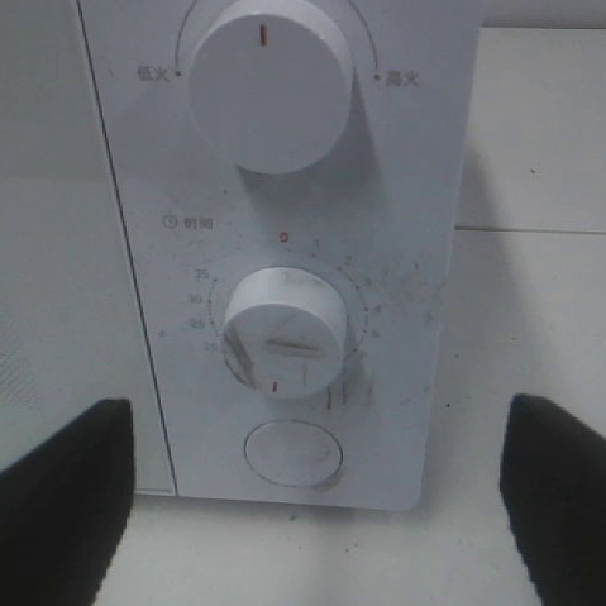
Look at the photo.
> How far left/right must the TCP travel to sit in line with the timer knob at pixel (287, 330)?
0.8 cm to the left
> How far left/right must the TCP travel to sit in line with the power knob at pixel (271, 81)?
1.0 cm to the left
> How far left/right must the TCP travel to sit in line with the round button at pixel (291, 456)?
0.8 cm to the left
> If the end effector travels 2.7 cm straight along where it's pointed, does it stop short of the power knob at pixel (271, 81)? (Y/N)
Y
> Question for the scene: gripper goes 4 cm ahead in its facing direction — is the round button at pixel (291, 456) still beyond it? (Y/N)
Y
